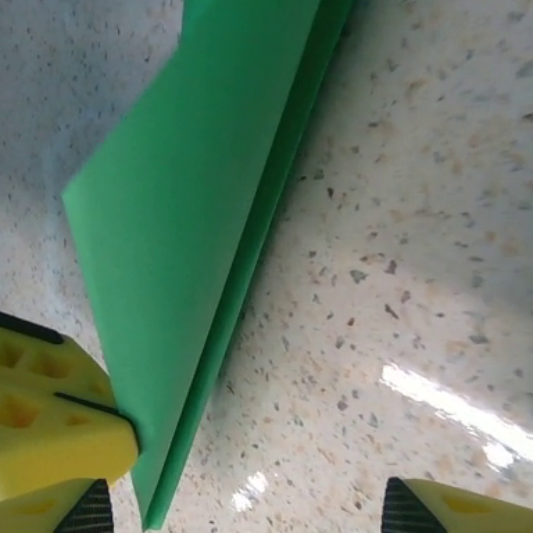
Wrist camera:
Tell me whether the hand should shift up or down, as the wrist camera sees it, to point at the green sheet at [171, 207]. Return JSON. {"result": "up"}
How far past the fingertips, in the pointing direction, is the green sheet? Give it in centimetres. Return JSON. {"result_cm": 3}
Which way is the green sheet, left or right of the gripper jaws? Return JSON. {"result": "left"}
